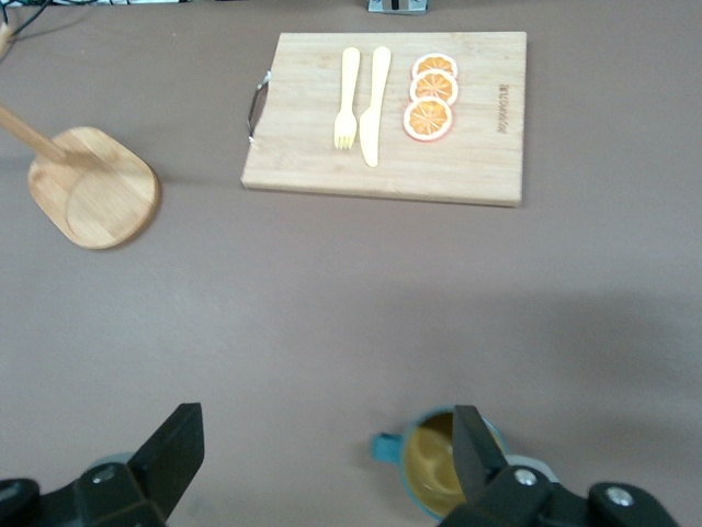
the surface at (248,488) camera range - 42.2cm
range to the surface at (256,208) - 52.5cm
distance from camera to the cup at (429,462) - 36.5cm
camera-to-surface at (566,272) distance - 44.0cm
